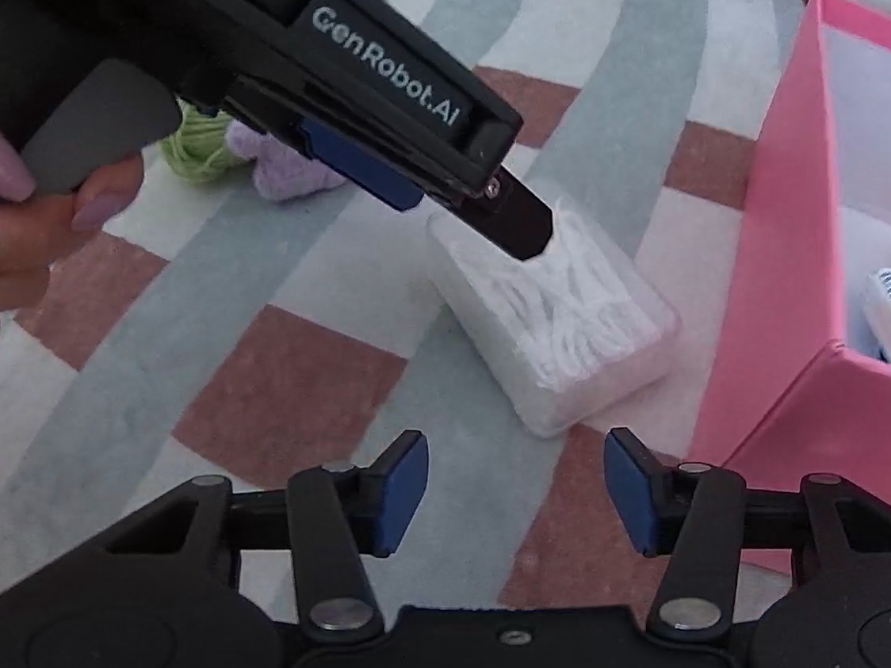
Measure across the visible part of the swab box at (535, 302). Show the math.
Actual span ~ 6.4 cm
Endpoints: (473, 343), (620, 248)
Apparent span = sqrt((620 - 473)**2 + (343 - 248)**2) = 175 px
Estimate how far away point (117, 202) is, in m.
0.111
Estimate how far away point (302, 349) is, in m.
0.215
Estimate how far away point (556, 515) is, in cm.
18.0
